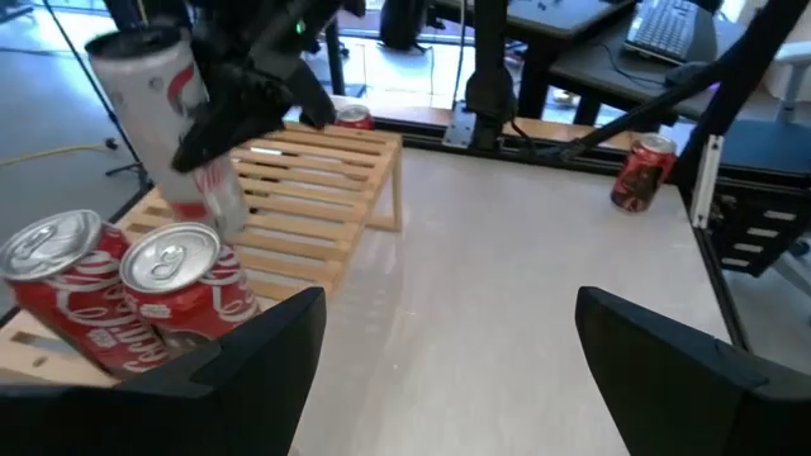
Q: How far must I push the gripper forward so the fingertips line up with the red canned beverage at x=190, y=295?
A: 102mm
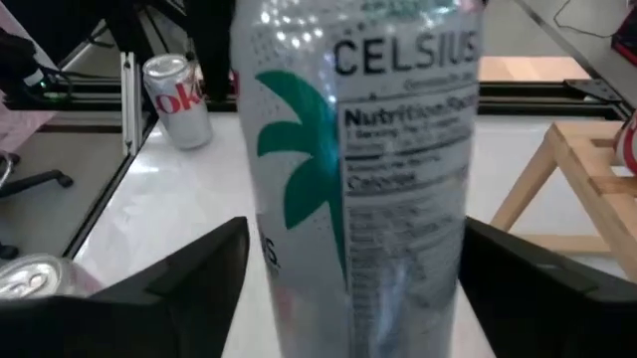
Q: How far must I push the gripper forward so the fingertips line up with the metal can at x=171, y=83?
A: 333mm
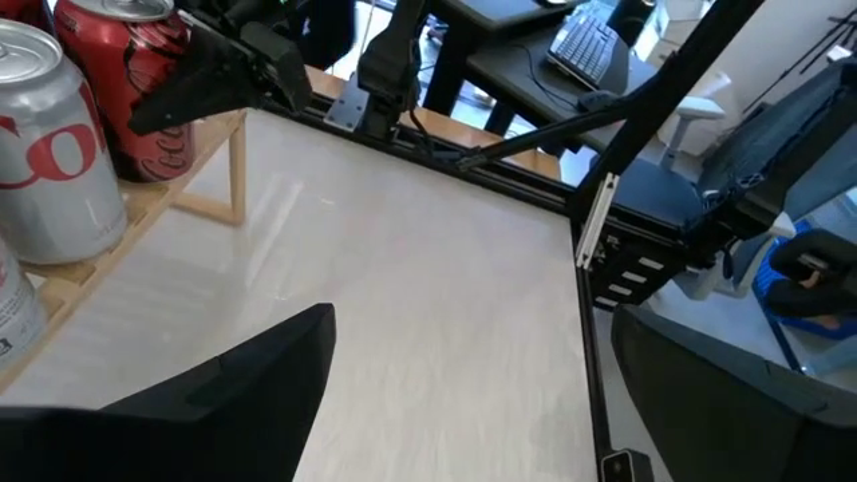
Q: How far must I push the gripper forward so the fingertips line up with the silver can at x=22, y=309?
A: 89mm
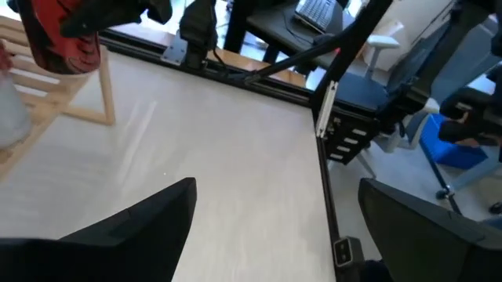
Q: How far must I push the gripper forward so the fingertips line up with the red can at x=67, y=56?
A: 192mm
